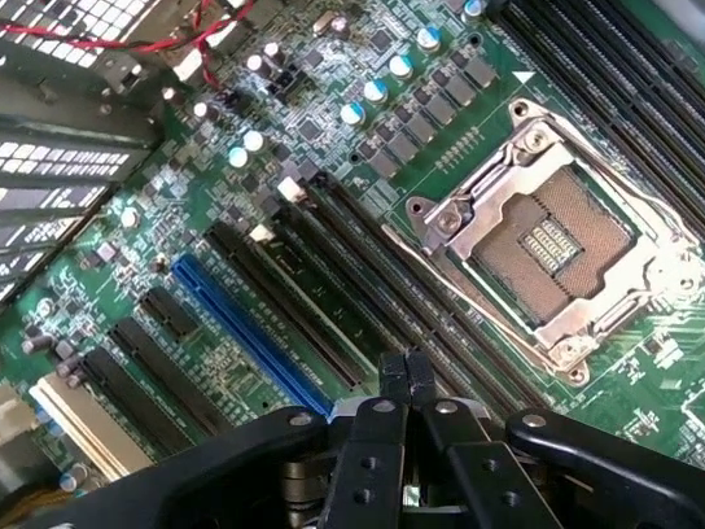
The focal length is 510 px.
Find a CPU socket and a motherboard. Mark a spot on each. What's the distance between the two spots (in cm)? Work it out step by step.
CPU socket: at (557, 249), depth ≈ 20.2 cm
Motherboard: at (437, 160), depth ≈ 20.6 cm
Offset across the image ≈ 5.9 cm
Depth offset = 20.6 − 20.2 = 0.4 cm
Straight-line distance = √(offset across the image² + depth offset²) = √(5.9² + 0.4²) = 5.9 cm
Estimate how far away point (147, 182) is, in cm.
22.1
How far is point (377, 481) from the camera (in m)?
0.080
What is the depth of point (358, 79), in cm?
20.7
